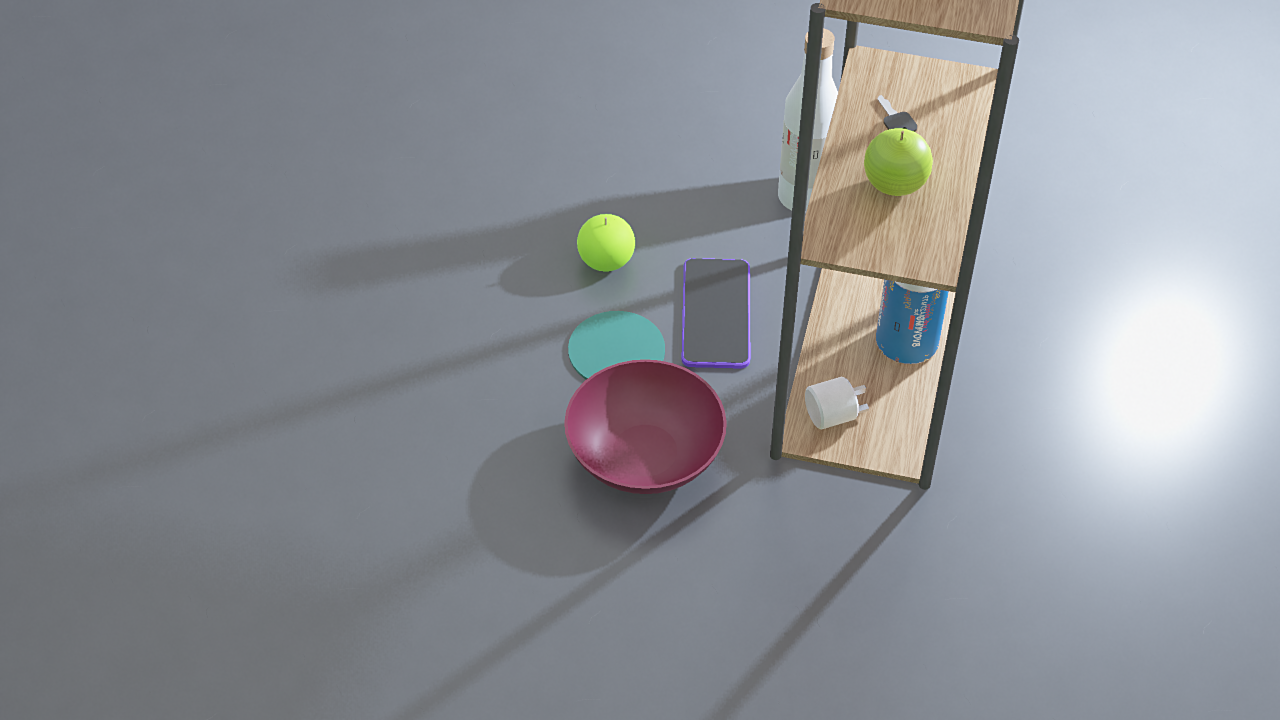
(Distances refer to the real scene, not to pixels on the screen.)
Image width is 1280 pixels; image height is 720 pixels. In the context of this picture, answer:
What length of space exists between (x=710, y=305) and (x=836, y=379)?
18.3 centimetres

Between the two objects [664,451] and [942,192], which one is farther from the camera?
[664,451]

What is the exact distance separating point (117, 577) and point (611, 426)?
0.504 m

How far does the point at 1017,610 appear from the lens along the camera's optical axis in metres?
1.899

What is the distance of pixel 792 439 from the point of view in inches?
79.35

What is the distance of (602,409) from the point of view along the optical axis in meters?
2.026

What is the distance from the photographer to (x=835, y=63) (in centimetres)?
237.7

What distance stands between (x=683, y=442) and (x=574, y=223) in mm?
326

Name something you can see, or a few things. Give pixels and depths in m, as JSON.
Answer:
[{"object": "charger", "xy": [833, 402], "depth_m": 1.996}, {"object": "phone", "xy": [716, 313], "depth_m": 2.120}]

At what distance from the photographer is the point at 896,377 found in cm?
206.6

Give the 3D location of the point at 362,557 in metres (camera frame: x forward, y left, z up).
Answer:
(1.934, 0.268, -0.190)

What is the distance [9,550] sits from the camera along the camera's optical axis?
6.356ft

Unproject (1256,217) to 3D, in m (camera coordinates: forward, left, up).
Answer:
(2.221, -0.683, 0.158)

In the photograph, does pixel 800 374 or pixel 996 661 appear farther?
pixel 800 374

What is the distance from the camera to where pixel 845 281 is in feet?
7.051

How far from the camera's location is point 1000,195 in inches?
88.24

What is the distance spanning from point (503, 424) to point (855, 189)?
450 millimetres
